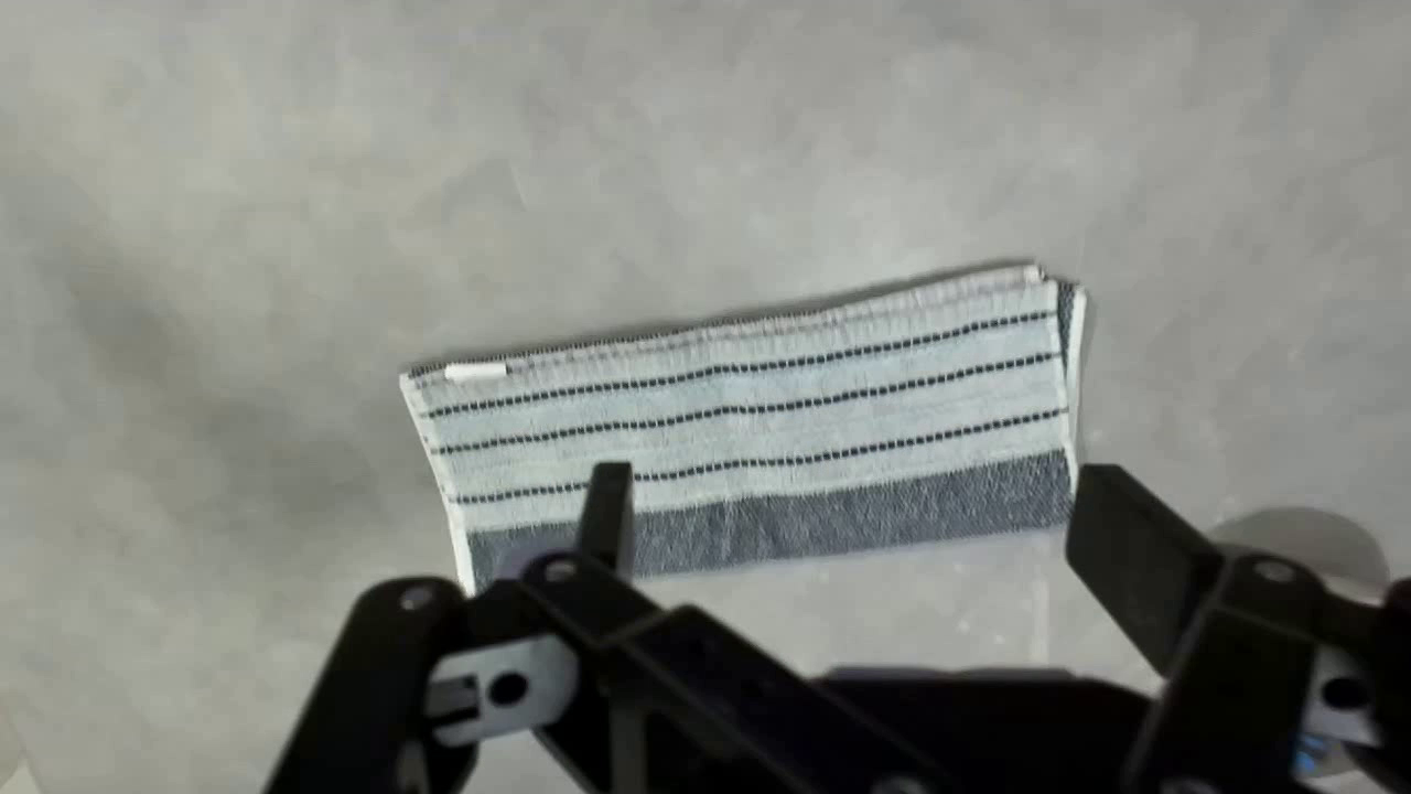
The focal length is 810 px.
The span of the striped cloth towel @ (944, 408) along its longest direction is 425 mm.
